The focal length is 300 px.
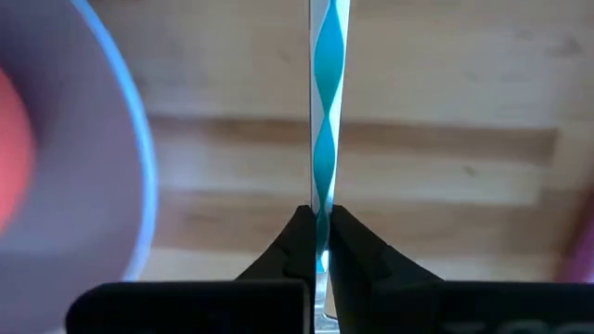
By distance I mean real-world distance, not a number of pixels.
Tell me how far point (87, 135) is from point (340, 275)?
0.159m

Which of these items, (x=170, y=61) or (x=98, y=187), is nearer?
(x=170, y=61)

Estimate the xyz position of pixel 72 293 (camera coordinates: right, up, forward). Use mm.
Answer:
(-133, -73, 175)

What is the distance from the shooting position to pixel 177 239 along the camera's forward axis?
191mm

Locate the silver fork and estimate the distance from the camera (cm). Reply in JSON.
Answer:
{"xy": [324, 110], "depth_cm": 8.5}

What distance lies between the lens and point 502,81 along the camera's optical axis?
145mm

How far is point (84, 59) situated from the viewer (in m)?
0.149

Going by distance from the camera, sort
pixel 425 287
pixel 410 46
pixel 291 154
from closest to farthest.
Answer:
1. pixel 425 287
2. pixel 410 46
3. pixel 291 154

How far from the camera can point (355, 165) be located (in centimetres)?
16.5

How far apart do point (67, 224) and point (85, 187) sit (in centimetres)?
3.0

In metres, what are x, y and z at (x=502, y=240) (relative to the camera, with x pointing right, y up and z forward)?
(0.119, -0.042, 0.174)

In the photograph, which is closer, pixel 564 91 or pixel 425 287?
pixel 425 287

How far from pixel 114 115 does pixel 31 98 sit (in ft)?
0.149

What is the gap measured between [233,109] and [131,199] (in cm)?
7.9

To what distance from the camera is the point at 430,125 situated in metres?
0.155

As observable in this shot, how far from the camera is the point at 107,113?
0.159 m

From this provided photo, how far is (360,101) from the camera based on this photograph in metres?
0.153

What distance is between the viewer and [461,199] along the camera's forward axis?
16.7 cm
